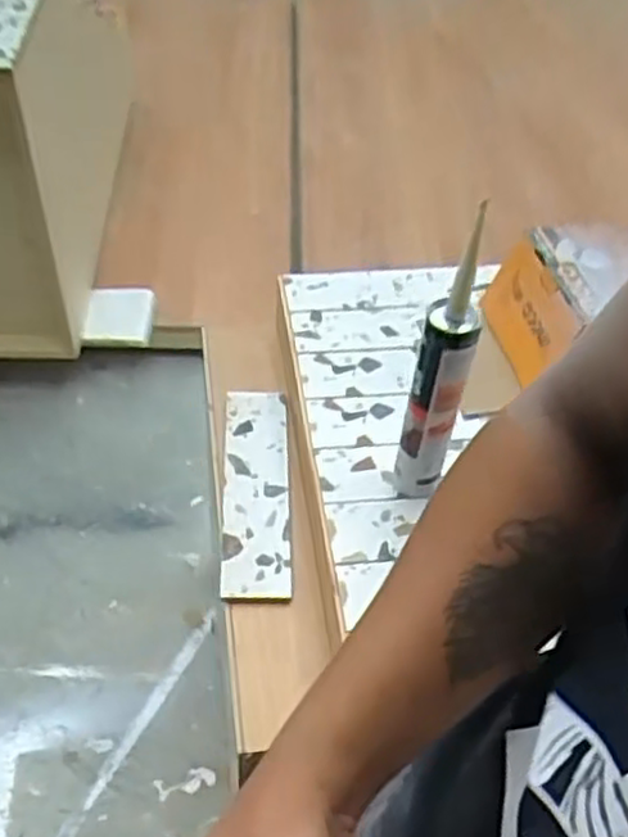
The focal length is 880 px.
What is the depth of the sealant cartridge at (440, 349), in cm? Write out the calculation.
Edges: (481, 201), (414, 497)
True size ~ 27.1 cm
Size in the image = sqrt((481 - 414)**2 + (497 - 201)**2) = 303 px
Distance from the camera = focal length * true size / size in the image = 880 * 27.1 / 303 = 78.7 cm
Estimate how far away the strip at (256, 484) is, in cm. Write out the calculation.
Edges: (256, 392), (256, 601)
True size ~ 23.6 cm
Size in the image = 601 - 392 = 209 px
Distance from the camera = focal length * true size / size in the image = 880 * 23.6 / 209 = 99.4 cm
